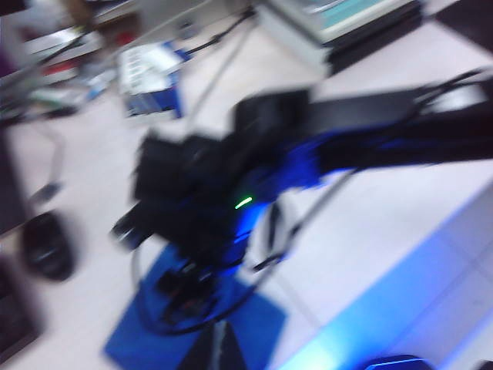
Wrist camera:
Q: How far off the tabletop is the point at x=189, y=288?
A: About 15 cm.
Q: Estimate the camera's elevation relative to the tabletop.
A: About 47 cm.
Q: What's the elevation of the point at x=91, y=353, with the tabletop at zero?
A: About 0 cm.
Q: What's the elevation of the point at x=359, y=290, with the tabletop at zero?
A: About 0 cm.
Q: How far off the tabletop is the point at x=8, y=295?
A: About 3 cm.
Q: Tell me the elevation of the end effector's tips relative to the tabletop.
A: About 37 cm.
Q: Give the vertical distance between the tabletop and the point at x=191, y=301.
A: About 14 cm.
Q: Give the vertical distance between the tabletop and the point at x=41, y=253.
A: About 3 cm.
